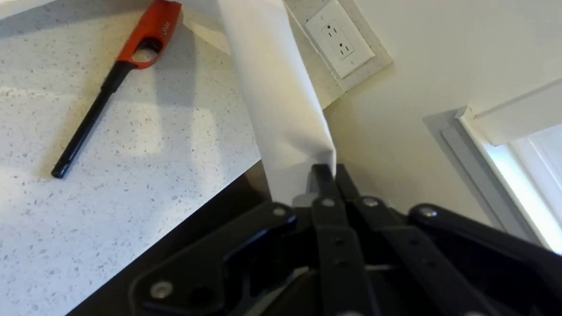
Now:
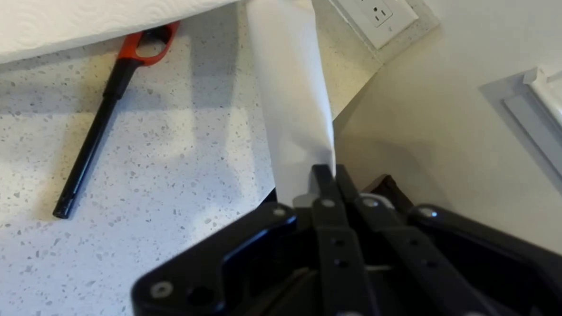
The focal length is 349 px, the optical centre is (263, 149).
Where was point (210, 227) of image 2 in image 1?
[176, 203]
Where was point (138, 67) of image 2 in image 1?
[132, 69]
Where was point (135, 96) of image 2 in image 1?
[127, 92]
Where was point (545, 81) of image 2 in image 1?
[473, 118]
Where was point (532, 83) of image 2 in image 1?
[460, 117]
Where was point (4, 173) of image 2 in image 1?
[16, 137]
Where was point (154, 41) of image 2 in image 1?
[148, 50]
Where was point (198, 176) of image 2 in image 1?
[171, 161]
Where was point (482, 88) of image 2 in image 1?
[425, 119]
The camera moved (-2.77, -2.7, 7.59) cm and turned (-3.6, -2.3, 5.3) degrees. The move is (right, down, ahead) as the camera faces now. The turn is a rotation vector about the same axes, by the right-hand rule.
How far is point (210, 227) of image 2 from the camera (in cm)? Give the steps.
Same point in image 1: (176, 203)
Lens distortion: small
Corrected for the turn = (176, 203) rotated by (3.6, 2.3, -5.3) degrees = (196, 187)
Parallax in y = 187 - 227 = -40 px
Pixels from centre = 187 - 149 = 38 px
Depth = (focal length * move down - pixels from centre * move ahead) / parallax = (349 * (-2.7) - 38 * 7.59) / (-40) = (-942.3 - 288.42) / (-40) = -1230.72 / (-40) = 30.8 cm
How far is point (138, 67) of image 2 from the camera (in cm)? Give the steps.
Same point in image 1: (132, 69)
Lens distortion: small
Corrected for the turn = (132, 69) rotated by (3.6, 2.3, -5.3) degrees = (138, 59)
Parallax in y = 59 - 67 = -8 px, too small to triangulate
Depth: about 31.9 cm
